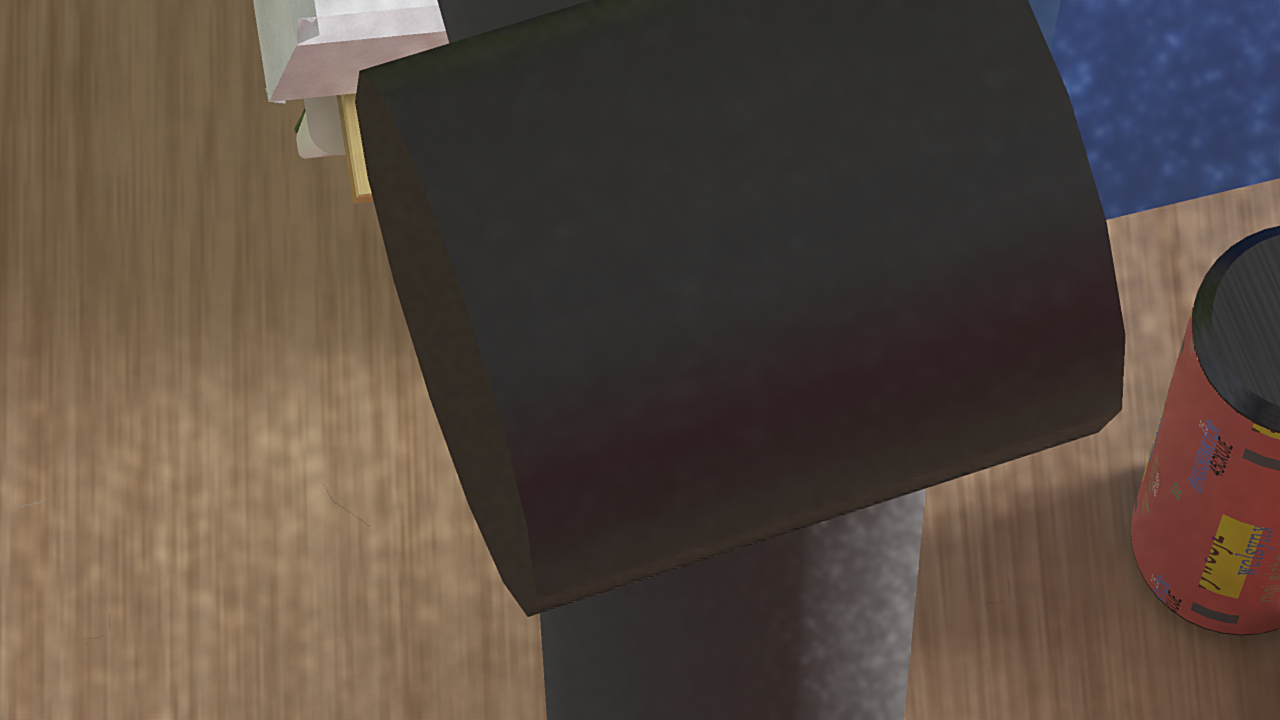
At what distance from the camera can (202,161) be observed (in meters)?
1.234

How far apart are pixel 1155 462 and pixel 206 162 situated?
26.4cm

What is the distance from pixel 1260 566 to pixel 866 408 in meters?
0.521

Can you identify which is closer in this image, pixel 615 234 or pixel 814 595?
pixel 615 234

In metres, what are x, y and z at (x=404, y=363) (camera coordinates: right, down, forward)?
(-0.060, 0.001, 1.212)

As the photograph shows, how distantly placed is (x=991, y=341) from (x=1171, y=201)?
0.606 meters

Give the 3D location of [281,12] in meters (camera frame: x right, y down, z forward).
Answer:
(-0.075, -0.073, 0.995)

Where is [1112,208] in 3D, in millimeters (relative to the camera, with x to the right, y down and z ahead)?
(122, -39, 1226)

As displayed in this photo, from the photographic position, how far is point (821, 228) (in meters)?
0.625

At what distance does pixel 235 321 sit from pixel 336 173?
0.049 metres

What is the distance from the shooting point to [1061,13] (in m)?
1.115

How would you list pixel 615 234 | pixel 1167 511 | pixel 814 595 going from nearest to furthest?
pixel 615 234
pixel 814 595
pixel 1167 511

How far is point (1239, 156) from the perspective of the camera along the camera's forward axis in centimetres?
121.8

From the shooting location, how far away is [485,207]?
0.622 meters

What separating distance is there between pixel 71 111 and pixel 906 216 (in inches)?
25.25

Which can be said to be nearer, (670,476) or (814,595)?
(670,476)

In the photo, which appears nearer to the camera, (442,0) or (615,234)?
(615,234)

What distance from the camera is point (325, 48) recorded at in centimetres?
98.9

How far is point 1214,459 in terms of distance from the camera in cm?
109.8

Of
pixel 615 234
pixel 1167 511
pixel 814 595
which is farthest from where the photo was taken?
pixel 1167 511

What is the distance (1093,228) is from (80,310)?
0.620m

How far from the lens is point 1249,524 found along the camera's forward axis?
3.665 feet

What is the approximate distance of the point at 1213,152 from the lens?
3.973 ft
